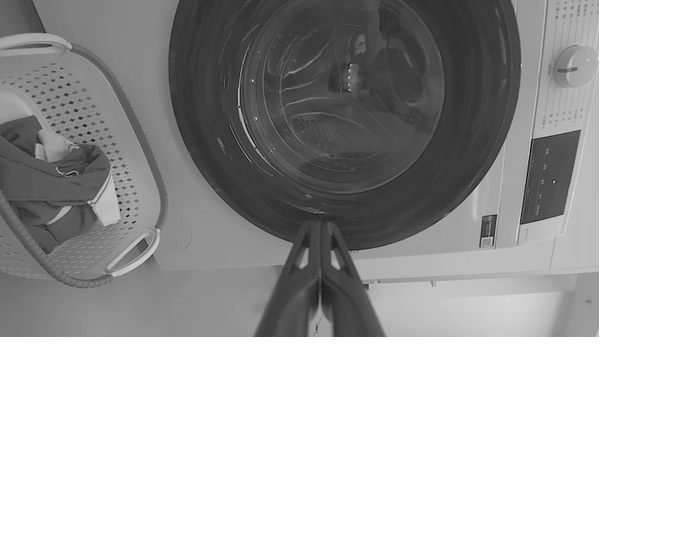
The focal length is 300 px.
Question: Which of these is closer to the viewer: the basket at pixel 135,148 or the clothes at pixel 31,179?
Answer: the clothes

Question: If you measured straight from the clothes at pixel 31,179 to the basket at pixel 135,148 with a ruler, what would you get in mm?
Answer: ~149 millimeters

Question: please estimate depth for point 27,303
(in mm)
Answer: ~410 millimeters

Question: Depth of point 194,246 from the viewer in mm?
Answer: ~602 millimeters

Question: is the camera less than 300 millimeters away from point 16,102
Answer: no

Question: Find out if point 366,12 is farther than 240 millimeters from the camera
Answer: yes

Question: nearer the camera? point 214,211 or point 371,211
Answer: point 371,211

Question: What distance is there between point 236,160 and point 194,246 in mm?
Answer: ~240 millimeters

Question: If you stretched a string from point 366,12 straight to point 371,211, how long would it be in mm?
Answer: ~286 millimeters

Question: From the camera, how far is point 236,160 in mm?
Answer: ~473 millimeters

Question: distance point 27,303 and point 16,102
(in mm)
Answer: ~274 millimeters

